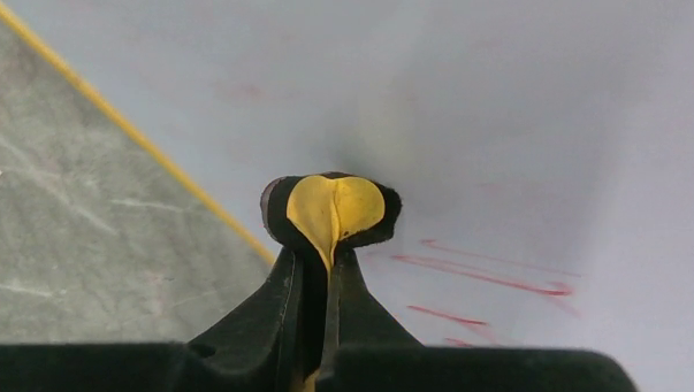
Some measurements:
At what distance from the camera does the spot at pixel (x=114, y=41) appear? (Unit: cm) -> Looks like 20.6 cm.
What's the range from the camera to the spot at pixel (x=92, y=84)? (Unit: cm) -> About 20.8 cm from the camera.
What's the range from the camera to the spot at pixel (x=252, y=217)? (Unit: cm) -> Its depth is about 23.6 cm.
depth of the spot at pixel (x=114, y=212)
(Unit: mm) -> Approximately 220 mm.
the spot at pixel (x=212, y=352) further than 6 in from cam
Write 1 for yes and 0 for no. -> 0
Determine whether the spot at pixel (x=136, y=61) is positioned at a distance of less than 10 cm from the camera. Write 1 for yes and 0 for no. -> 0
